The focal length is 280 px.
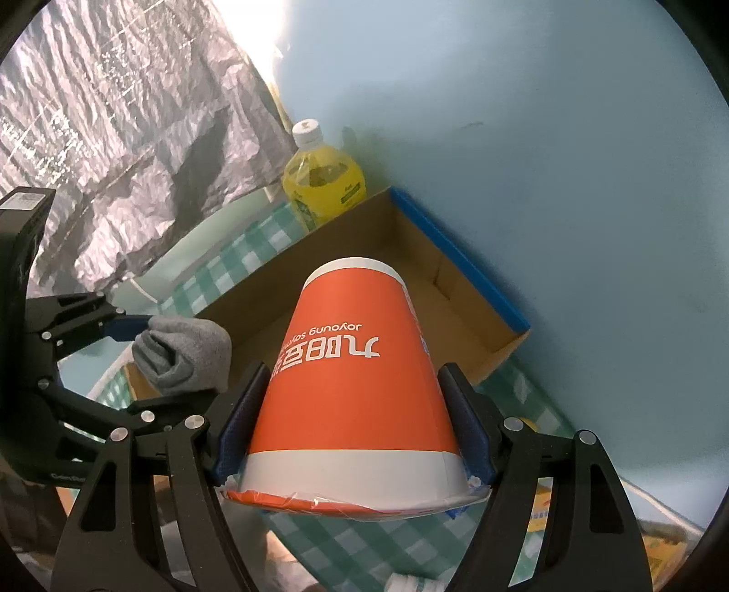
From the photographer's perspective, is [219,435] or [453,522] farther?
[453,522]

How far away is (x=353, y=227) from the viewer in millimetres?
343

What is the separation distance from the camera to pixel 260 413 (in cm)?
9.0

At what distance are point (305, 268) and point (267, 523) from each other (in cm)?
33.3

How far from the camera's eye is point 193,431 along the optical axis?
66 millimetres

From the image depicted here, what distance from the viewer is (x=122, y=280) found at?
41.6cm

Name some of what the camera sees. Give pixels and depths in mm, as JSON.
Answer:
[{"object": "orange cup", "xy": [359, 387], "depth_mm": 82}]

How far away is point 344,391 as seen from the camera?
0.080m

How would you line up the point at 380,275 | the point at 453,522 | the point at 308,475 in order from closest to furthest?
the point at 308,475 → the point at 380,275 → the point at 453,522

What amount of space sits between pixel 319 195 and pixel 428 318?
211mm

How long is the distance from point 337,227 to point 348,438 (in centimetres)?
29.3

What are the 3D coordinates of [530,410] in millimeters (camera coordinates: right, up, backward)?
(225, -141, -304)

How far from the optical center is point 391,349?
9.7 cm

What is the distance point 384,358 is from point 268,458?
50 mm

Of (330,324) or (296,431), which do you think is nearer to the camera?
(296,431)

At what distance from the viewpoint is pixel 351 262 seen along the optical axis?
13.8 cm

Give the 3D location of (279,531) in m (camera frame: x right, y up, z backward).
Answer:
(-0.102, -0.282, -0.252)

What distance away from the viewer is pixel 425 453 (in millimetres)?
70
